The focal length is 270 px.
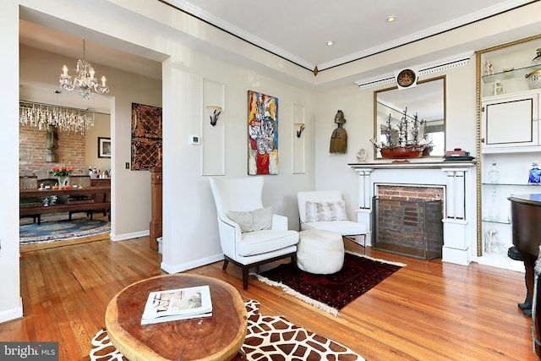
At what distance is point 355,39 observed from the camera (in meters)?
3.59

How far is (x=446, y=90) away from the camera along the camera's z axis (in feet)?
11.9

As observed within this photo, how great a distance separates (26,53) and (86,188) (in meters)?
3.44

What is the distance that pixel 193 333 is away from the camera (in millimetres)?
1198

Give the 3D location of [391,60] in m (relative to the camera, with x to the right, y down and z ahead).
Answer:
(1.67, -1.66, 3.72)

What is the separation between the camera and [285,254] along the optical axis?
2955 millimetres

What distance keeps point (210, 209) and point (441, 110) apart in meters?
3.36

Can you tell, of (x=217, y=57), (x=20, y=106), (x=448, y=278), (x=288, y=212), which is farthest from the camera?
(x=20, y=106)

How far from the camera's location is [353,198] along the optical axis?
4551mm

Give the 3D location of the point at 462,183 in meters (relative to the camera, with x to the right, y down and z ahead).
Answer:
(2.41, 0.03, 3.38)

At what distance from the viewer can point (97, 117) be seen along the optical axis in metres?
8.12

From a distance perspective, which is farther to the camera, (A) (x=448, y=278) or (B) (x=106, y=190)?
(B) (x=106, y=190)

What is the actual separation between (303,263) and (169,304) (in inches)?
71.5

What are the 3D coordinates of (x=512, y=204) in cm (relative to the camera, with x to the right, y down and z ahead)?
(182, 18, 203)

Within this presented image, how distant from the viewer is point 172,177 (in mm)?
3055

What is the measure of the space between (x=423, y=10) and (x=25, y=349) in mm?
4472

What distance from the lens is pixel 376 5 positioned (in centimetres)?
285

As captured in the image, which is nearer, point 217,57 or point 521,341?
point 521,341

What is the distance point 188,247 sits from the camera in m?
3.20

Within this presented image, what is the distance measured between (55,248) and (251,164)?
3.18 m

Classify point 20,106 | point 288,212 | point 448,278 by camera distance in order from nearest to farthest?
point 448,278 → point 288,212 → point 20,106

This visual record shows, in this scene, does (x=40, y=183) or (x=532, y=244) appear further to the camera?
(x=40, y=183)

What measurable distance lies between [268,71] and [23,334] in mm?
3787
